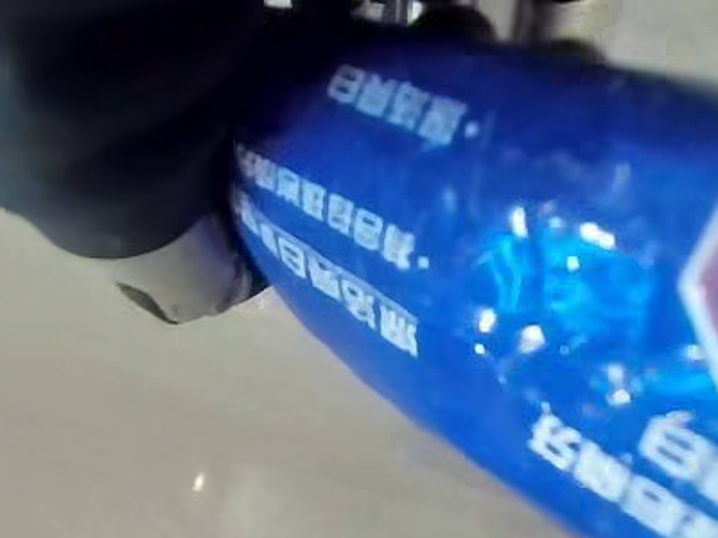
### From the camera, how far is the point at (x=392, y=94)? Roughly is fine. Write numbers in words.
Sixty-three millimetres.

### What's the z-distance of the blue tube at (x=566, y=318) from the camera? Roughly is fine. Write numbers in words.
Fifty-one millimetres.

### Ranking the point at (x=313, y=6) and the point at (x=49, y=56) by distance from the camera, which comes out farther?
The point at (x=313, y=6).

### How far away from the viewer does the point at (x=442, y=67) sit? Roughly is fine. Write numbers in words.
Sixty-two millimetres.

### How far back from the lens is the point at (x=322, y=198)? Roughly is fine. Write numbers in words.
Sixty-five millimetres.

### The point at (x=569, y=402) from the point at (x=539, y=332), distance? Roughly is fine. Write numbers in words.
Seven millimetres.

### How far apart, point to point, are the blue tube at (x=566, y=318) and the point at (x=49, y=56)? Roughly is fine. Write numbers in words.
Fifty-three millimetres.

